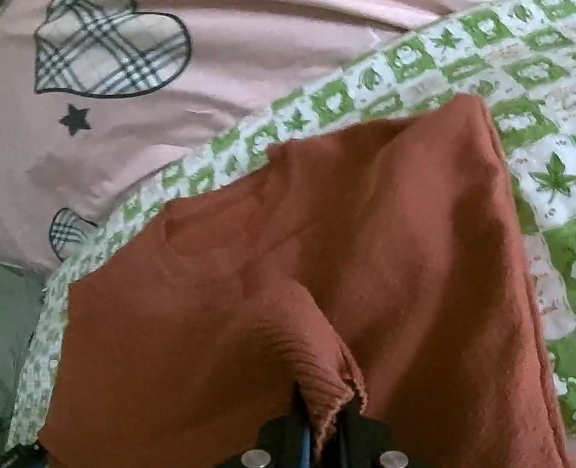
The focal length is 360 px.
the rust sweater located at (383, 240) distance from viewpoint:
174 millimetres
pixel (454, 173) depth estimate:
166 millimetres
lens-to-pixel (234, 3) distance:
307 millimetres
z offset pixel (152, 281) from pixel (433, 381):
205 millimetres
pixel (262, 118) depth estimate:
364 millimetres
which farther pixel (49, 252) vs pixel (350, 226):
pixel (49, 252)
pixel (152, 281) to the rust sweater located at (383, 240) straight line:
236 millimetres
